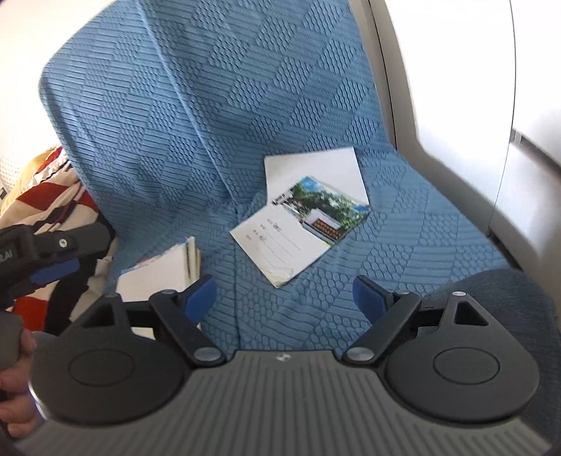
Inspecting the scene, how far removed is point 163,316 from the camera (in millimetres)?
69

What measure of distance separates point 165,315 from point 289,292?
0.948 feet

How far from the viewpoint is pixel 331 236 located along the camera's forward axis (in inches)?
15.41

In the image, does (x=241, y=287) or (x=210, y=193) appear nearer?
(x=241, y=287)

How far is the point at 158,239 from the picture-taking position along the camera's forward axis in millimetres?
545

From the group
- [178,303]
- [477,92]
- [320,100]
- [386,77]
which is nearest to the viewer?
[178,303]

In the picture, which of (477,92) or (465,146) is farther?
(465,146)

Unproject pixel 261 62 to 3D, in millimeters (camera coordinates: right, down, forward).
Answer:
(-42, -270, 391)

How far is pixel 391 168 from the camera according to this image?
0.463 metres

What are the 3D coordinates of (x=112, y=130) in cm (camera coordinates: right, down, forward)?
(-37.2, -19.0, 44.6)

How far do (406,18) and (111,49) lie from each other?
0.568m

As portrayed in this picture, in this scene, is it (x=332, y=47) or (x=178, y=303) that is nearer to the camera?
(x=178, y=303)

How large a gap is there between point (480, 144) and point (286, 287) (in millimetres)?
393

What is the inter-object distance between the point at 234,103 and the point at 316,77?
0.508 ft

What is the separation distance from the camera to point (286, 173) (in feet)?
1.736

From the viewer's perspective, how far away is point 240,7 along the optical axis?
32.7 cm

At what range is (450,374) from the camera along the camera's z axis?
0.044m

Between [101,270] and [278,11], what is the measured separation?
2.200ft

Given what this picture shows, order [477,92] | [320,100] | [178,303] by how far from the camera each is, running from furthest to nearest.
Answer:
1. [320,100]
2. [477,92]
3. [178,303]

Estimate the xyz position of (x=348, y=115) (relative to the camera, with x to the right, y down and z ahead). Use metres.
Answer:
(0.124, -0.201, 0.470)

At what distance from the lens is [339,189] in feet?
1.523

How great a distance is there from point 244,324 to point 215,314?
0.184 ft

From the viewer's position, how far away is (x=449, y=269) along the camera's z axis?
0.283 meters
